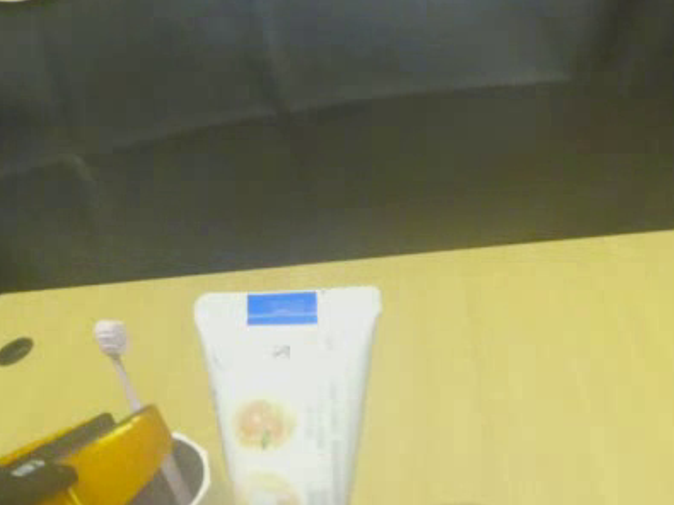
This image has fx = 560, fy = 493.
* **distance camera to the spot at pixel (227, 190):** 68.5 centimetres
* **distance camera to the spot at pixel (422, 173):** 62.1 centimetres
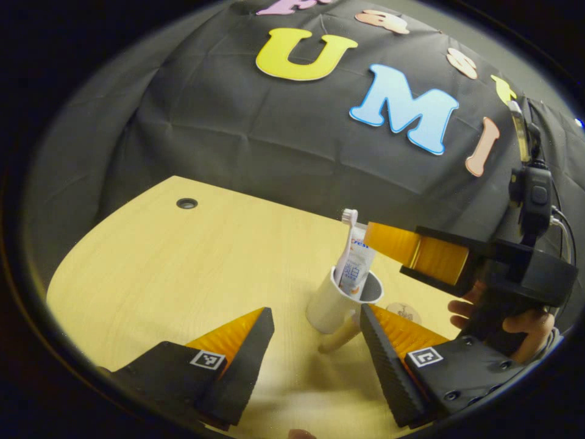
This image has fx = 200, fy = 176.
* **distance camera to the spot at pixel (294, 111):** 60.2 centimetres
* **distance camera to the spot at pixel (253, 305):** 29.1 centimetres
